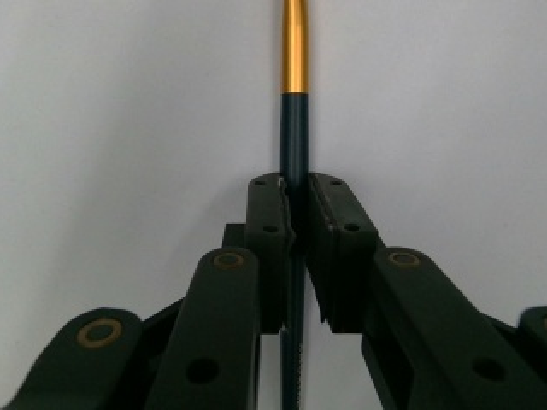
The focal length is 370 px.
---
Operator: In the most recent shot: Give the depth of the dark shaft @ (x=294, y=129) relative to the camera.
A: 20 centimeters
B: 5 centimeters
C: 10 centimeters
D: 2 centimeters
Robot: C
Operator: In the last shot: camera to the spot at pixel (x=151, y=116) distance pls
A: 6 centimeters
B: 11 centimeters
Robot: B
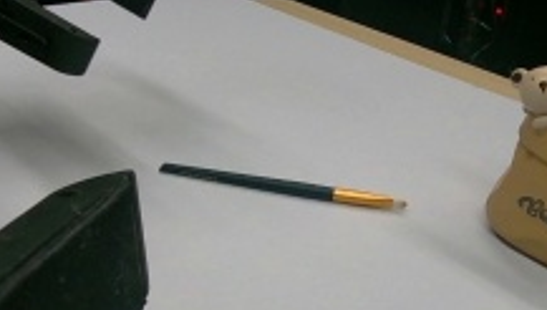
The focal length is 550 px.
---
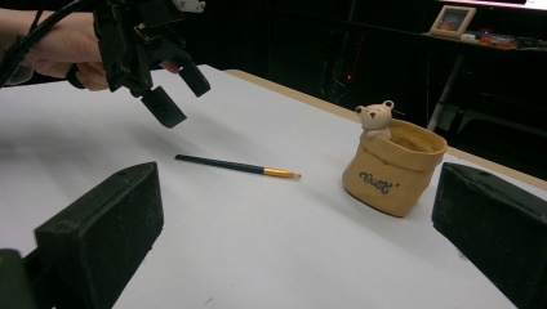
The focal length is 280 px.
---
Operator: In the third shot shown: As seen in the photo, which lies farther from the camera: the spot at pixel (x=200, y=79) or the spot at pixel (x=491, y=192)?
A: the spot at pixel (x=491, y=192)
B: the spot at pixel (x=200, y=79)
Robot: B
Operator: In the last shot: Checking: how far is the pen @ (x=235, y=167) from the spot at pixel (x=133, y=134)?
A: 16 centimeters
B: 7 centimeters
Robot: A
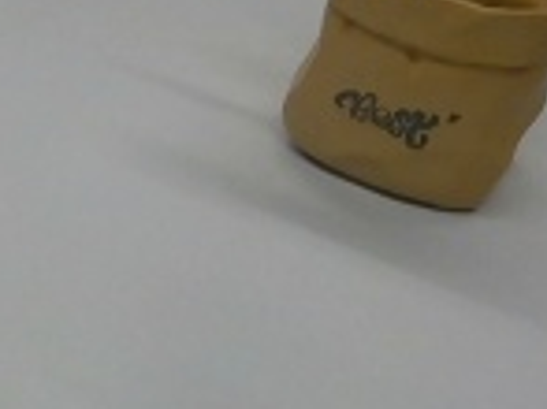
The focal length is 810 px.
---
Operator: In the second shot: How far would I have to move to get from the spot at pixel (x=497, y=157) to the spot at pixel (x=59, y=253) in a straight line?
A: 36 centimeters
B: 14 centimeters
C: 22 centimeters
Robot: A
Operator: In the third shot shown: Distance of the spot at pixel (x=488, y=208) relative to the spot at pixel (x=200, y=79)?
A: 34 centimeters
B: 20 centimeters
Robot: A
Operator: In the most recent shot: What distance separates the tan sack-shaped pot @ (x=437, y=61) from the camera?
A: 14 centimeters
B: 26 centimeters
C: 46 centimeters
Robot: B
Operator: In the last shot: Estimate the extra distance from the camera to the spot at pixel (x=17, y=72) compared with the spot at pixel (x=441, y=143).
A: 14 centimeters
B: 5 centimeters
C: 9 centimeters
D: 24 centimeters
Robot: B
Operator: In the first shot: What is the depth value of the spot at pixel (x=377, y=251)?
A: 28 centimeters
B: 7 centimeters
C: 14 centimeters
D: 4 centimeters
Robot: B
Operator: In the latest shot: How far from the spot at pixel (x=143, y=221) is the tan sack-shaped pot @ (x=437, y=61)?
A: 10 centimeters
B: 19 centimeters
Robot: A
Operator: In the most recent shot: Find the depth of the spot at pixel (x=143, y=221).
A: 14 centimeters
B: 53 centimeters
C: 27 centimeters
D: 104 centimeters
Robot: C
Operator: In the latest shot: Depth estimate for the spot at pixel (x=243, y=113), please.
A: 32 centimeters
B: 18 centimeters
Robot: A
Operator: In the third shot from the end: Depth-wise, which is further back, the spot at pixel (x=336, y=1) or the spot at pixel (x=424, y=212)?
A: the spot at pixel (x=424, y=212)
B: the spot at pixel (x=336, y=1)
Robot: B
